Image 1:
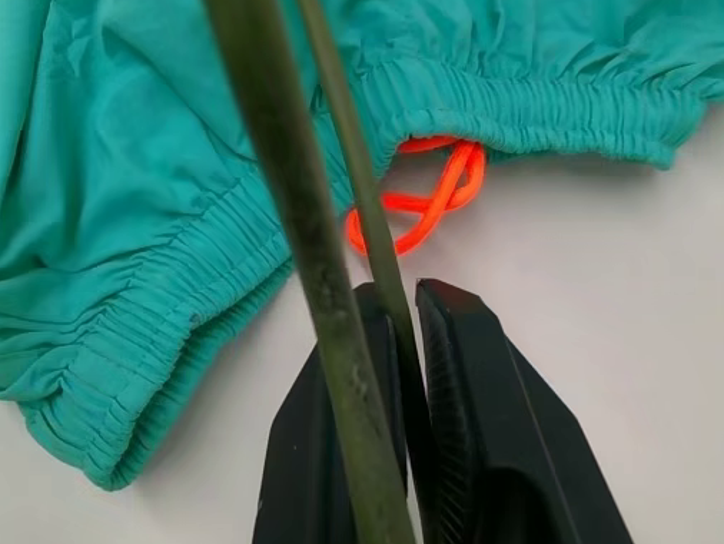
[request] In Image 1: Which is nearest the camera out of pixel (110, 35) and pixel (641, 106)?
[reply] pixel (110, 35)
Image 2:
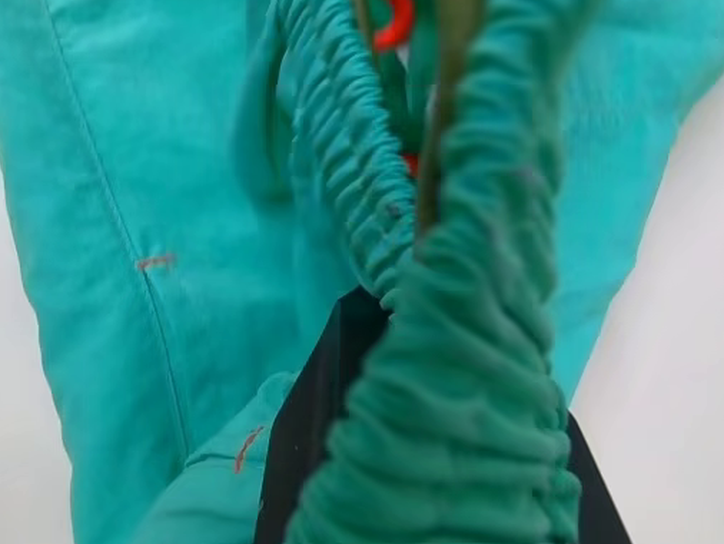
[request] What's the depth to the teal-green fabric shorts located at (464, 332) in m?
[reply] 0.066
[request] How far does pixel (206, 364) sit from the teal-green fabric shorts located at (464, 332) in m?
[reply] 0.090
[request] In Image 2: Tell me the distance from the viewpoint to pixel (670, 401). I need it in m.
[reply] 0.181
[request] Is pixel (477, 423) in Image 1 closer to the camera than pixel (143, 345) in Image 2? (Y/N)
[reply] Y
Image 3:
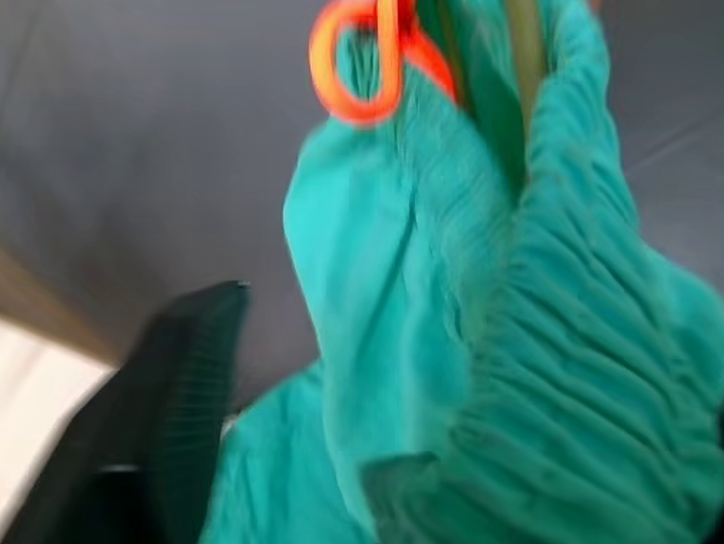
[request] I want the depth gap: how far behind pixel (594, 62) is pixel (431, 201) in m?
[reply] 0.040
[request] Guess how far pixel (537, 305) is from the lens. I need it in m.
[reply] 0.064
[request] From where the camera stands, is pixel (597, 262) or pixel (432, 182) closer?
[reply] pixel (597, 262)
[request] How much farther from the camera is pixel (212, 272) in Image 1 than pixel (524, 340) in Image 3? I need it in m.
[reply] 0.071
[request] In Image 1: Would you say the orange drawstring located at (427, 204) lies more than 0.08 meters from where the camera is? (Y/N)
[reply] Y
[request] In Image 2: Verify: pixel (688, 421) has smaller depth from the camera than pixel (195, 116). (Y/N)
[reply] N
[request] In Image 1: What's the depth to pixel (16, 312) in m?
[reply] 0.124
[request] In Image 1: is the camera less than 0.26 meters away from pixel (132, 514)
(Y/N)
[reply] Y
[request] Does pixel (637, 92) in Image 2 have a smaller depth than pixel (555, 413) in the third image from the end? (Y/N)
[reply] N
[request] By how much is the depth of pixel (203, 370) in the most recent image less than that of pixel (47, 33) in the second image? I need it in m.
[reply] 0.073
